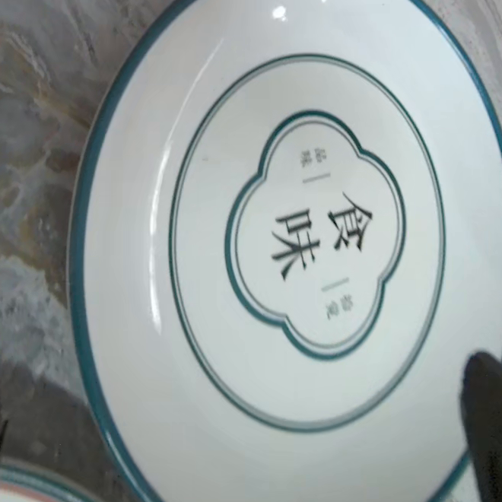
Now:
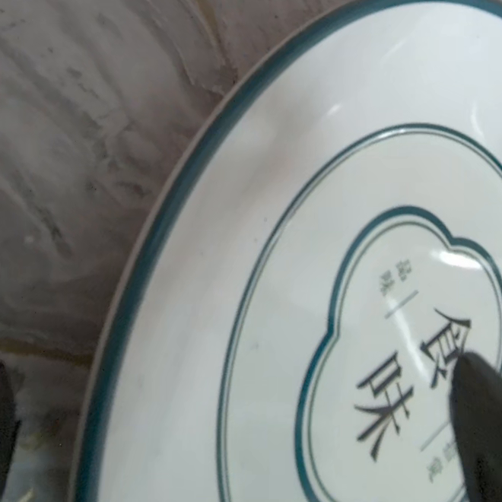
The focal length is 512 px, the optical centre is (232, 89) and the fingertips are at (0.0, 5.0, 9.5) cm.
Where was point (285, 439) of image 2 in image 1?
[218, 234]
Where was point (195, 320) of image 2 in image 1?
[162, 131]
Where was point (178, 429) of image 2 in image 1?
[142, 198]
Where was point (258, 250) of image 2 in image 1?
[213, 100]
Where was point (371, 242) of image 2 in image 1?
[296, 126]
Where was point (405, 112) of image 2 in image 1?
[331, 47]
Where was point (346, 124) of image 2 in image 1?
[284, 38]
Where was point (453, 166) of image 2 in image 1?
[368, 101]
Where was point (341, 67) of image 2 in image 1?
out of view
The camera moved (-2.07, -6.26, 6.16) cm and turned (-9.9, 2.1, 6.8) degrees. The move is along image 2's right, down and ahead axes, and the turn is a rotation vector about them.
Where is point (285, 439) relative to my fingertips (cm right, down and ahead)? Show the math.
Match in image 1: (218, 234)
Lens distortion: small
Corrected for the turn = (218, 234) rotated by (9.9, -2.1, -6.8) degrees = (212, 144)
Shift in y = 144 - 439 = -295 px
Pixels from centre = 144 - 89 = 55 px
Depth = (focal length * move down - pixels from centre * move ahead) / shift = (512 * (-6.26) - 55 * 6.16) / (-295) = (-3205.12 - 338.8) / (-295) = -3543.92 / (-295) = 12.0 cm
Right of the camera ≈ 1.2 cm
Down from the camera ≈ 7.7 cm
Offset = (right, down, depth) - fingertips = (1.2, 7.7, 12.0) - (0.0, 5.0, 9.5) = (1.2, 2.7, 2.5) cm
Between the fingers? no
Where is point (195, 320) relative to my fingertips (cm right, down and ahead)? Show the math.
Match in image 1: (162, 131)
Lens distortion: small
Corrected for the turn = (162, 131) rotated by (9.9, -2.1, -6.8) degrees = (143, 52)
Shift in y = 52 - 320 = -268 px
Pixels from centre = 52 - 89 = -37 px
Depth = (focal length * move down - pixels from centre * move ahead) / shift = (512 * (-6.26) - (-37) * 6.16) / (-268) = (-3205.12 - (-227.92)) / (-268) = -2977.2 / (-268) = 11.1 cm
Right of the camera ≈ -0.8 cm
Down from the camera ≈ 4.7 cm
Offset = (right, down, depth) - fingertips = (-0.8, 4.7, 11.1) - (0.0, 5.0, 9.5) = (-0.8, -0.3, 1.6) cm
Between the fingers? no
